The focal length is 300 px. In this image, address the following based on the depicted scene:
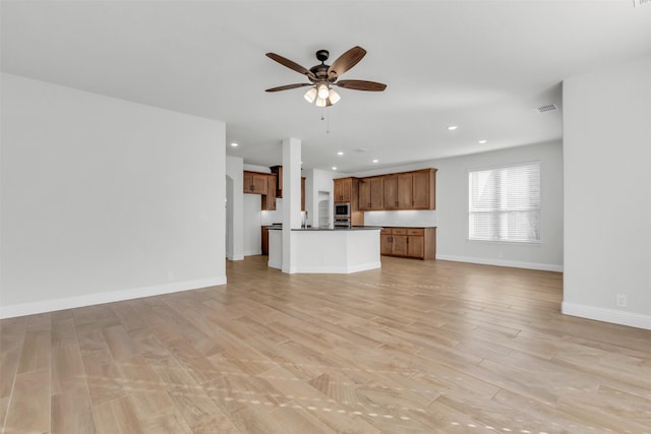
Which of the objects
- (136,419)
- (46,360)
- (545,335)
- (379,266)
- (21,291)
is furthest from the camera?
(379,266)

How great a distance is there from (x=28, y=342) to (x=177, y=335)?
4.27ft

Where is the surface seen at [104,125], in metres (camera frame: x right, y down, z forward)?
(-2.97, -1.23, 3.97)

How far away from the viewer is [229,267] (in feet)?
22.5

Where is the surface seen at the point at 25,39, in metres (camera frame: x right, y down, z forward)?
(-2.76, -1.64, 2.73)

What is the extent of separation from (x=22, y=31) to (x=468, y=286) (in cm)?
629

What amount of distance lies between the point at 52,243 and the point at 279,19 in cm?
370

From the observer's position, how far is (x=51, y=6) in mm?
2326

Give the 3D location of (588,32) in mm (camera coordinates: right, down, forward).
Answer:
(2362, -1663, 2662)

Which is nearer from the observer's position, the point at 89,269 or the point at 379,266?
the point at 89,269

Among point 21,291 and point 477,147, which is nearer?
point 21,291

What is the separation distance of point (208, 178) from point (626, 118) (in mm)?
5467

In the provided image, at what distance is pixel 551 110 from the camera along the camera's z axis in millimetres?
4602

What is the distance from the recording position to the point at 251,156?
781cm

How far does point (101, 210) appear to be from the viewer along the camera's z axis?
3930mm

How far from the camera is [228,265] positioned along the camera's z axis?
717cm

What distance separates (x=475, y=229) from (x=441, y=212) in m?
1.03

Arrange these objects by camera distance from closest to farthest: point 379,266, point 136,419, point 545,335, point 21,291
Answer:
point 136,419, point 545,335, point 21,291, point 379,266

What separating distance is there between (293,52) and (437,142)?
458 centimetres

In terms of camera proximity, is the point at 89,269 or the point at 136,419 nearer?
the point at 136,419

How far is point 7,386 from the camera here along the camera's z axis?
79.0 inches

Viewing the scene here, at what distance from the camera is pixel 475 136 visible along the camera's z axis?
19.9ft

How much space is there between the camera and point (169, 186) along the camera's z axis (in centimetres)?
450
